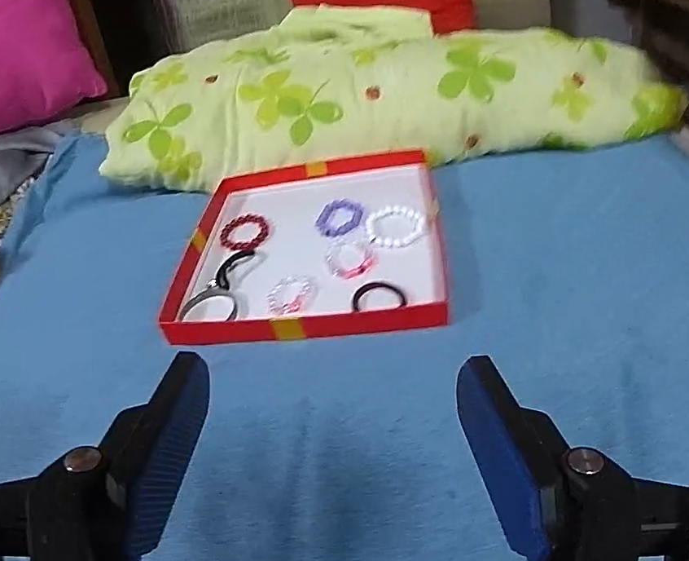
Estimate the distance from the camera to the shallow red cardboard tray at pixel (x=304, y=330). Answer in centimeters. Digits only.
43.0
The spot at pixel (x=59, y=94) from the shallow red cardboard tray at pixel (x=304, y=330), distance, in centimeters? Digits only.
78.3
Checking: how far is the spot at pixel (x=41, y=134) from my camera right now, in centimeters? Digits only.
83.6
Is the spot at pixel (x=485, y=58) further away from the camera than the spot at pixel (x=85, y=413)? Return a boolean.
true
